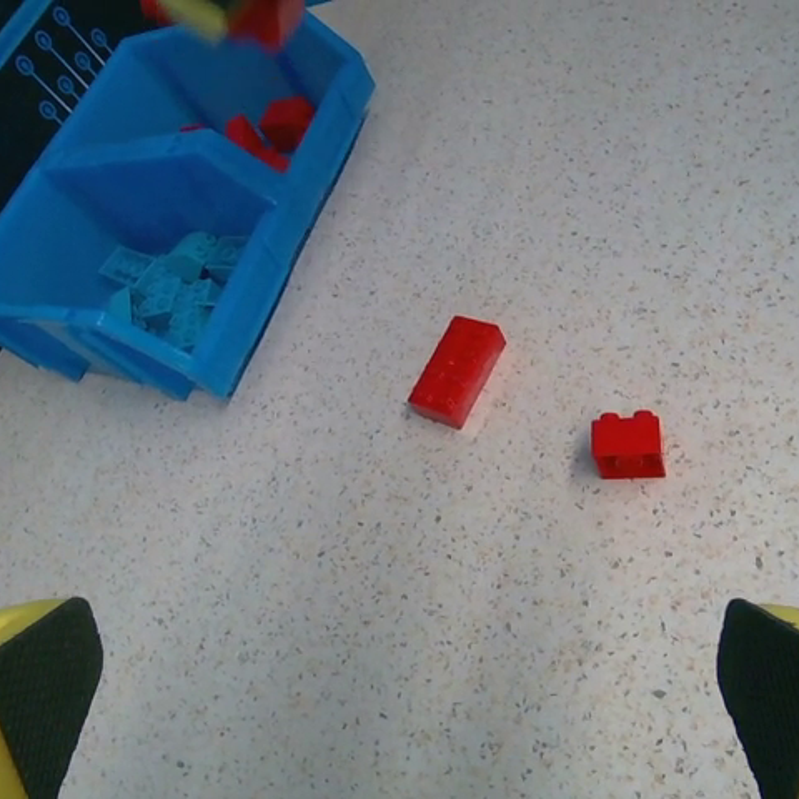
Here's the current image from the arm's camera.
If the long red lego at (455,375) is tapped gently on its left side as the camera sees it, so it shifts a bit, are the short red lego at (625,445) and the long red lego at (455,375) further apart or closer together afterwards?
Closer together.

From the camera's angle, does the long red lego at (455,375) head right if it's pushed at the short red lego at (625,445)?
Yes.

